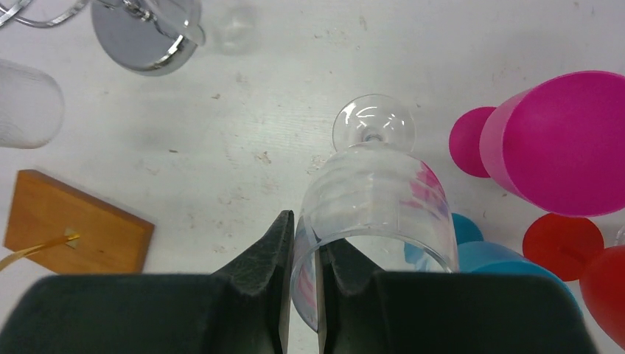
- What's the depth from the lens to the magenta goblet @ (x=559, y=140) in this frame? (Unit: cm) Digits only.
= 18.4
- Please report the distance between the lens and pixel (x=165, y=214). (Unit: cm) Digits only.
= 42.5
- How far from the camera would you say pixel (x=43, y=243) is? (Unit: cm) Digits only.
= 40.5
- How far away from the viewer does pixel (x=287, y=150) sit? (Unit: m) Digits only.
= 0.383
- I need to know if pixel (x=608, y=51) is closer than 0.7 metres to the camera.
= yes
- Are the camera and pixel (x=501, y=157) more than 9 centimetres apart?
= yes
